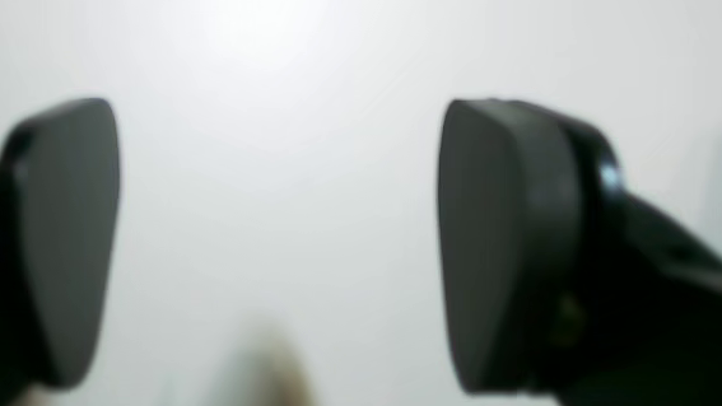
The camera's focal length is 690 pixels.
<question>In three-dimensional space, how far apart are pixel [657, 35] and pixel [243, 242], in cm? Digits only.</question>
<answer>14.7</answer>
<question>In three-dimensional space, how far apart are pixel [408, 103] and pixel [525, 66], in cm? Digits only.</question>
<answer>4.0</answer>
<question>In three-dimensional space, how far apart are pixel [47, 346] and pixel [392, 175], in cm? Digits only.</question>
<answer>12.0</answer>
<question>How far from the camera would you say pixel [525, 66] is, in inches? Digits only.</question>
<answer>8.2</answer>
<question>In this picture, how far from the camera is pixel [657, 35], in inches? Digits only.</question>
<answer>8.9</answer>
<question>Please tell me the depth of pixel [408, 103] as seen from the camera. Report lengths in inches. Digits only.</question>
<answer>7.7</answer>
